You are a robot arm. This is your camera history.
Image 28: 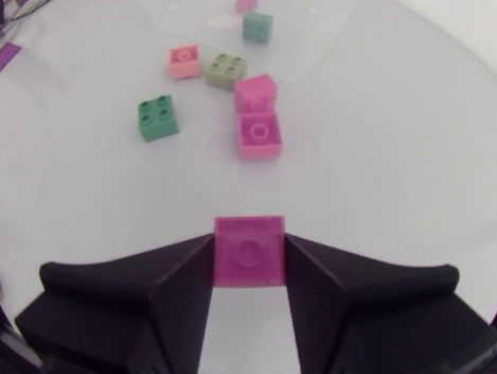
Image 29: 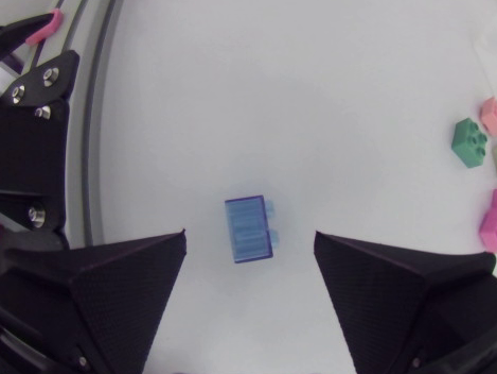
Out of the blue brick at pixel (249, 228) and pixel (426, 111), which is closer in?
The blue brick at pixel (249, 228) sits closer.

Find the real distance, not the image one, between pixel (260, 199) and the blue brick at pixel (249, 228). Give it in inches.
Best guess: 0.6 inches.

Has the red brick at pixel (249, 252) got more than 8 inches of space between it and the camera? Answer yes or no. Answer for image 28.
No.

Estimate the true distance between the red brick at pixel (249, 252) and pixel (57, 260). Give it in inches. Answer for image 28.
About 7.0 inches.

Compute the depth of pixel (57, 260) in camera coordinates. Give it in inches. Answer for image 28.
The camera is 6.0 inches from pixel (57, 260).

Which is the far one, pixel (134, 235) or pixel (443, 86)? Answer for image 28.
Pixel (443, 86) is the more distant one.

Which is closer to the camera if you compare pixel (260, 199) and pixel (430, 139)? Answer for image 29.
The nearer one is pixel (260, 199).

